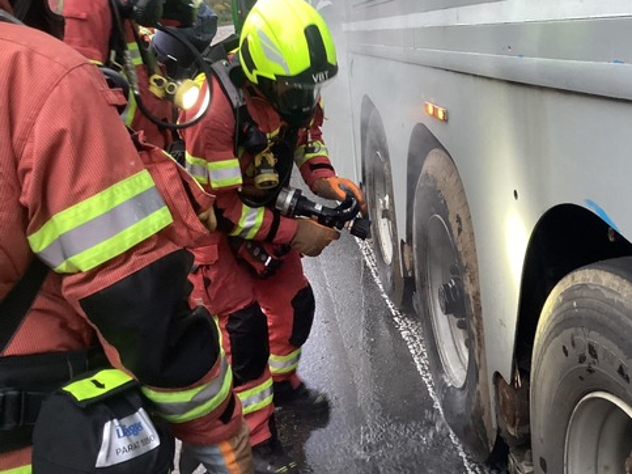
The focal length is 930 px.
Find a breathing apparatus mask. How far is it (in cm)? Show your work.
Location: (291, 100)
Endpoints: (258, 81), (314, 111)
Span in pixels = sqrt((314 - 258)**2 + (111 - 81)**2) = 64 px
Actual span ~ 18.2 cm
Depth = focal length * actual span / span in pixels = 930 * 18.2 / 64 = 264.5 cm
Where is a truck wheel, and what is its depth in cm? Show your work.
Location: (452, 301)
Endpoints: (431, 152), (478, 458)
Span in pixels = sqrt((478 - 431)**2 + (458 - 152)**2) = 310 px
Actual span ~ 84.7 cm
Depth = focal length * actual span / span in pixels = 930 * 84.7 / 310 = 254.1 cm
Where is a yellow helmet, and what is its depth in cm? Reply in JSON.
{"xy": [287, 54], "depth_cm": 259.6}
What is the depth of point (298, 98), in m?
2.66
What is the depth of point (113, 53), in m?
2.36
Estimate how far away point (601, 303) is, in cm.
169.8
